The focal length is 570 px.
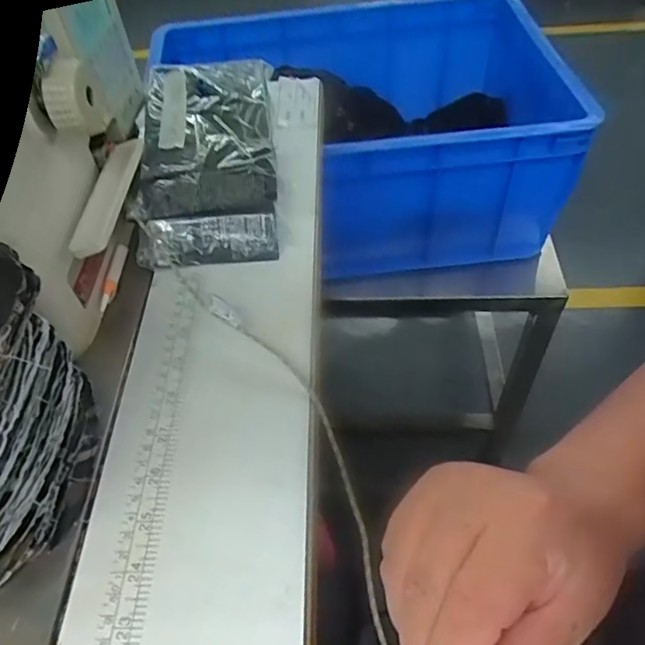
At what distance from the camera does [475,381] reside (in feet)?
3.97

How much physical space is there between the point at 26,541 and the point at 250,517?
0.11 m

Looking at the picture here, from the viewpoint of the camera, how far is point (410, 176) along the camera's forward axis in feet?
2.09

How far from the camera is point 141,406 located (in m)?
0.35

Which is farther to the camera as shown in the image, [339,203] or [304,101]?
[339,203]

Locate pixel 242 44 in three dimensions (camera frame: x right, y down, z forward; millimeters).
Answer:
(-116, -402, 822)

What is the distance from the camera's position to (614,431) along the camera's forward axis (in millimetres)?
308

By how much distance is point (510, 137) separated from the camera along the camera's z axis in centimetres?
59.9

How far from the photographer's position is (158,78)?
452mm

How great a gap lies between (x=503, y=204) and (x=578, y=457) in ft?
1.50

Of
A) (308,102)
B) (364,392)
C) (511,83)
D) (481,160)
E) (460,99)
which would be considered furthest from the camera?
(364,392)

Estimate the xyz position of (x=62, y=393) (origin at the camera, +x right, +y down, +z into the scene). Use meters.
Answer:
(-0.134, 0.037, 0.293)

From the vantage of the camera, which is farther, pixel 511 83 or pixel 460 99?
pixel 460 99

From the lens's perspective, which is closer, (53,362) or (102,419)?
(53,362)

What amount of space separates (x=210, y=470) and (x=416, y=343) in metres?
0.91

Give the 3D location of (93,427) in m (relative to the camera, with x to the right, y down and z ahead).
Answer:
(-0.134, 0.062, 0.334)

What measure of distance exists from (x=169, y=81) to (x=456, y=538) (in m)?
0.40

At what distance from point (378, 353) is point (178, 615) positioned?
0.97 m

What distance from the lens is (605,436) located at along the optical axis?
0.30 metres

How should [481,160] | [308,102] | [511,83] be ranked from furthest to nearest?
[511,83] > [481,160] > [308,102]

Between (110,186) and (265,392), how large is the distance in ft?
0.56

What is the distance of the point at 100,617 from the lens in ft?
0.90

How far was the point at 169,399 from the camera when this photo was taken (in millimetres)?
351
